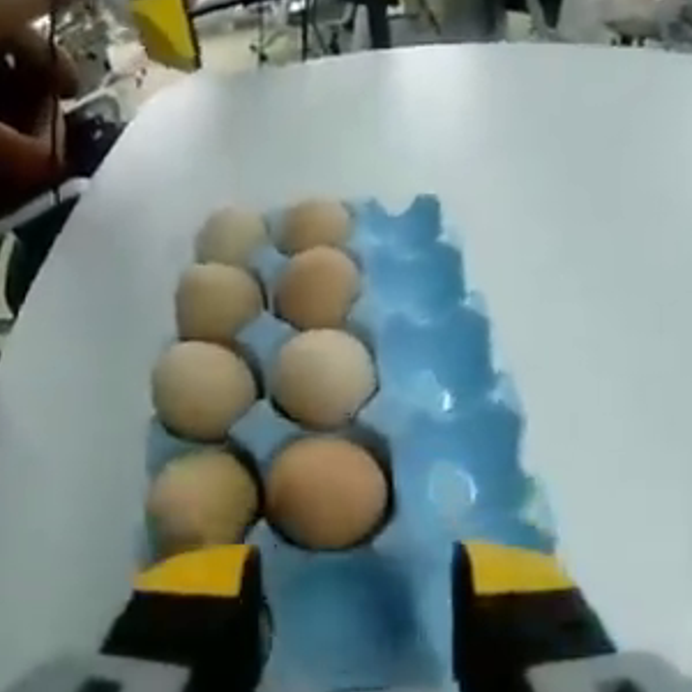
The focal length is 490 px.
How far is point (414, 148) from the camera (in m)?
0.362
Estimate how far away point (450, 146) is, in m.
0.359
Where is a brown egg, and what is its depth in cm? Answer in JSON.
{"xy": [328, 487], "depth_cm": 14.1}
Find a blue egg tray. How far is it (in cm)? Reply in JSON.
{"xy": [363, 614], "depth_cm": 13.1}
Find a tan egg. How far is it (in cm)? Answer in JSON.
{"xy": [317, 291], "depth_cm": 20.0}
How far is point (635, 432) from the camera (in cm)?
18.4
